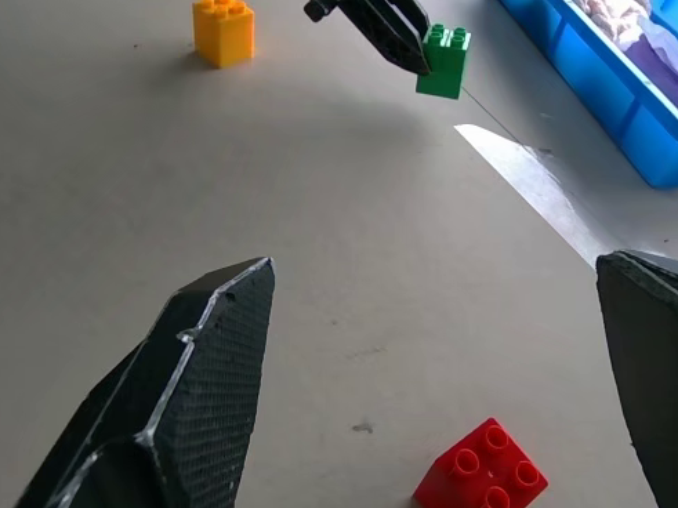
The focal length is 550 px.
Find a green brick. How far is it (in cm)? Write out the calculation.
Location: (446, 47)
Endpoints: (437, 94), (449, 30)
Size in pixels = √((449 - 437)² + (94 - 30)²) = 65 px
Real size ≈ 4.4 cm
Distance = focal length · real size / size in pixels = 550 · 4.4 / 65 = 37.2 cm
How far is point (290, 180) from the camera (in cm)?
31.0
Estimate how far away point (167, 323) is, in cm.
7.1
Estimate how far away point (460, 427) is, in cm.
22.8
